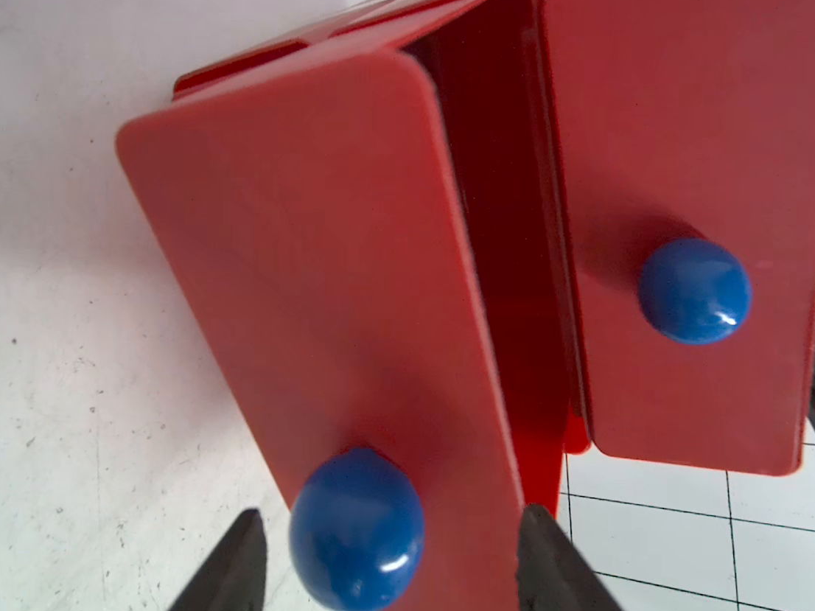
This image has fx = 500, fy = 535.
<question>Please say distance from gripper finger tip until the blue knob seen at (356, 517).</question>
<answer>roughly 0.7 cm</answer>
